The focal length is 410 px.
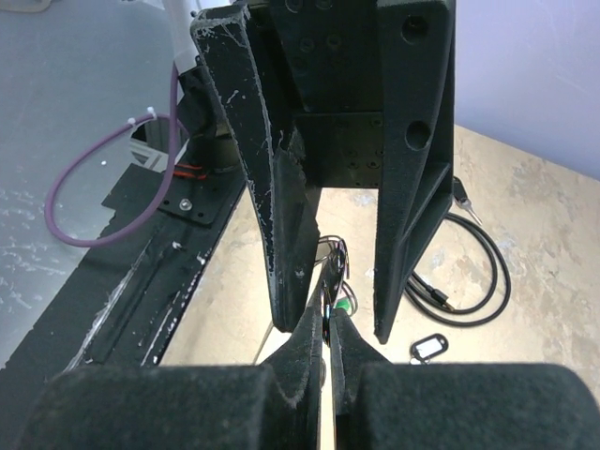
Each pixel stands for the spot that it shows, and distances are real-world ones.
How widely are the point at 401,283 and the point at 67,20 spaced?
0.66m

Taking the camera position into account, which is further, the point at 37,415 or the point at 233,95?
the point at 233,95

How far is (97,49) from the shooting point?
0.59 meters

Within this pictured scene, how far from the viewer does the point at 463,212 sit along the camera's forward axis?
562 millimetres

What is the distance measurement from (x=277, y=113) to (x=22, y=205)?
39.5 centimetres

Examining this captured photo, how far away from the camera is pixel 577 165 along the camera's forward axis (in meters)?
0.70

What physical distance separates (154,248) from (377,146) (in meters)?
0.33

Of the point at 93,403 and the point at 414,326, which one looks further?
the point at 414,326

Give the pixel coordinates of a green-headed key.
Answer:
(339,304)

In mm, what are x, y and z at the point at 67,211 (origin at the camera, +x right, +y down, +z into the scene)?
(-241, -14, 444)

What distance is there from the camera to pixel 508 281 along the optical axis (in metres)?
0.51

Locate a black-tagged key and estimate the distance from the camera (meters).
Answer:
(427,349), 0.433 meters

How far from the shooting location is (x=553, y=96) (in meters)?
0.62

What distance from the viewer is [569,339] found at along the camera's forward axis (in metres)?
0.48

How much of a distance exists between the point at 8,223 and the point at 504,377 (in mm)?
496

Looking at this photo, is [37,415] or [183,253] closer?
[37,415]

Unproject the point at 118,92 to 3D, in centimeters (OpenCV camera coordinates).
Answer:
(-23.6, -17.3, 55.2)

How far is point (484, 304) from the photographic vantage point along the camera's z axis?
48.0cm

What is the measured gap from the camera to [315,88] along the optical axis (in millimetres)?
156
